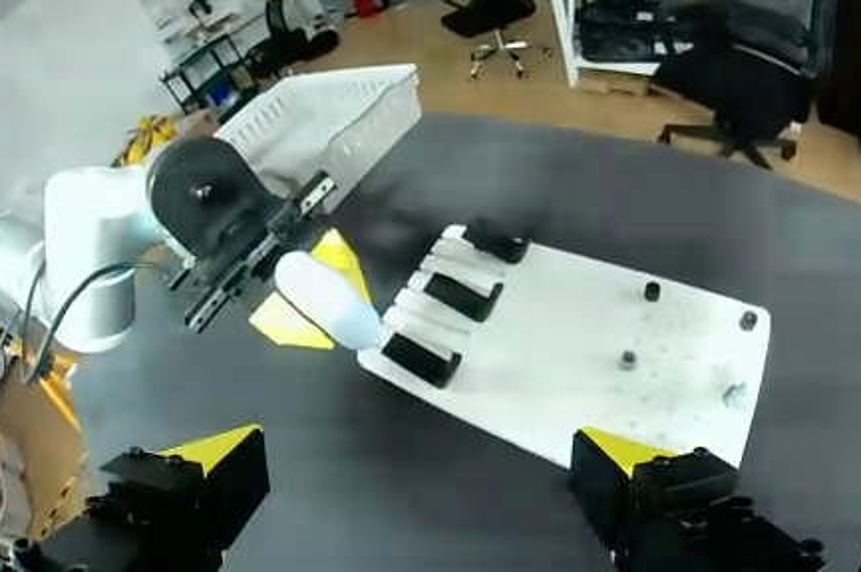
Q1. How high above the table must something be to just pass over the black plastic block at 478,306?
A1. roughly 0.033 m

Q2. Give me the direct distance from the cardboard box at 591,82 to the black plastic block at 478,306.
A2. roughly 1.948 m

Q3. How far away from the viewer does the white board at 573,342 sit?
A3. roughly 0.289 m

